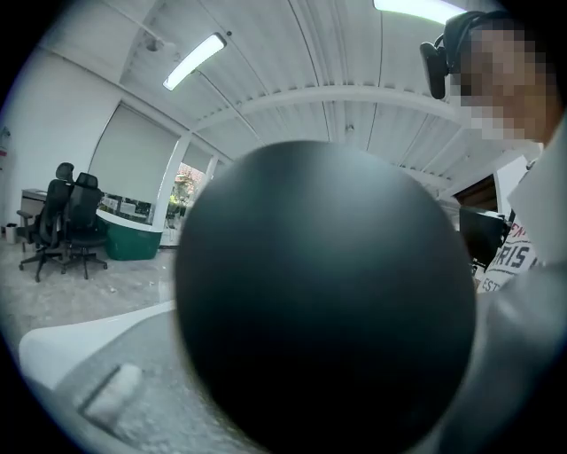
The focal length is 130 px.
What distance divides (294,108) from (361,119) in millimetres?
995

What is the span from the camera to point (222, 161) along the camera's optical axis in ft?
11.160

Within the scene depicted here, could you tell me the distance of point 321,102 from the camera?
4.651ft

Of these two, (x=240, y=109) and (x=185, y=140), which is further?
(x=185, y=140)

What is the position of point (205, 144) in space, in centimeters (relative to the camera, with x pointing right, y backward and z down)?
(-196.4, -272.3, -194.8)

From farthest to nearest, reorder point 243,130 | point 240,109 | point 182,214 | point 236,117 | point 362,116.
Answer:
point 182,214, point 243,130, point 236,117, point 240,109, point 362,116

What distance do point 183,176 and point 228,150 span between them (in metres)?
1.385

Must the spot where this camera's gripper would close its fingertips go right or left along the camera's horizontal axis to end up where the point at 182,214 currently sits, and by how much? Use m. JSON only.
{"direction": "left", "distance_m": 2.505}

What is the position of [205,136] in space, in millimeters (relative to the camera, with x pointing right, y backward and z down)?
(-1848, -2538, -2042)

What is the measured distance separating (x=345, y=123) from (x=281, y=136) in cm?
128.3

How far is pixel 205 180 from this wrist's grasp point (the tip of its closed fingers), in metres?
3.867

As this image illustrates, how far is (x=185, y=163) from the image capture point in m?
2.543

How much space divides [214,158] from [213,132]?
0.747 m

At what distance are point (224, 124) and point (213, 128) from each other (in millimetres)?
352

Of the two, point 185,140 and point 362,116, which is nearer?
point 362,116

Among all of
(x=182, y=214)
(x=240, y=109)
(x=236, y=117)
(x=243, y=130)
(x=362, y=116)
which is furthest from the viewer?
(x=182, y=214)

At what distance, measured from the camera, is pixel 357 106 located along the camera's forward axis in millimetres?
1300

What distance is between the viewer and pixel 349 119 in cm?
156.2

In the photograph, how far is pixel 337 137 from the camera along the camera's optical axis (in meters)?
2.053

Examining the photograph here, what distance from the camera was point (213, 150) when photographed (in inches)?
118.90

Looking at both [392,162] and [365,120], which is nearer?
[365,120]

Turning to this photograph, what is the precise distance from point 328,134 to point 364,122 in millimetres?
667

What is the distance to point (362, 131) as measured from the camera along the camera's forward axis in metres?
1.698

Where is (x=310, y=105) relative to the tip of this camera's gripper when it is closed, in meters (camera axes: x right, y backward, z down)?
(0.362, -1.424, -1.735)

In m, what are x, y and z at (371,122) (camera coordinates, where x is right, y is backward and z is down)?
(1.265, -1.461, -1.459)

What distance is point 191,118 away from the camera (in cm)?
203.6
